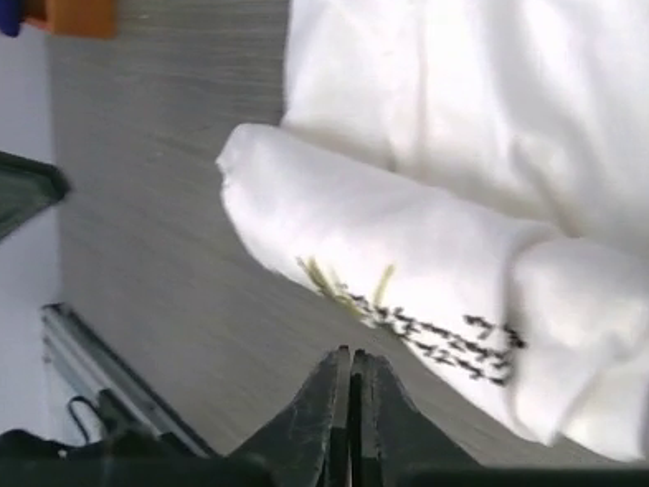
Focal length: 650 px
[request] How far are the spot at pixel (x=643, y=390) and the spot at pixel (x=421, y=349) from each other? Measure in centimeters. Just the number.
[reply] 7.7
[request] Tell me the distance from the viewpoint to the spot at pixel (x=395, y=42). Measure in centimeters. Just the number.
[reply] 28.2
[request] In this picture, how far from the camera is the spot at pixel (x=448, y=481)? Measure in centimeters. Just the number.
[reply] 3.3
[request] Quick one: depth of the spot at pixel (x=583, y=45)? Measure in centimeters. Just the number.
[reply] 21.0
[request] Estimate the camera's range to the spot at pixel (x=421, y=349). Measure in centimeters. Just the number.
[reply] 23.4
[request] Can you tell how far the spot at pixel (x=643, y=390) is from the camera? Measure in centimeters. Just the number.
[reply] 19.0
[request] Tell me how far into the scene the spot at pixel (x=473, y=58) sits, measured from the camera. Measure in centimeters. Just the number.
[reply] 24.7
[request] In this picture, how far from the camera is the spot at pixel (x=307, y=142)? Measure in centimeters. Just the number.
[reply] 32.3
